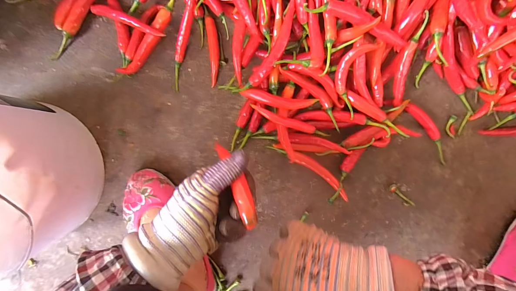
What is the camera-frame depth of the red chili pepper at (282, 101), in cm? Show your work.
Edges: (239, 91), (313, 104)
Real size across the line of sight ≈ 11.2 cm
Size in the image = sqrt((313 - 239)^2 + (104 - 91)^2) = 75 px
Focal length ≈ 260 px
Depth = focal length * real size / size in the image = 260 * 11.2 / 75 = 38.8 cm
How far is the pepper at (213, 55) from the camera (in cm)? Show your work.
Edges: (208, 15), (215, 85)
Real size across the line of sight ≈ 11.1 cm
Size in the image = sqrt((215 - 208)^2 + (85 - 15)^2) = 70 px
Depth = focal length * real size / size in the image = 260 * 11.1 / 70 = 41.2 cm
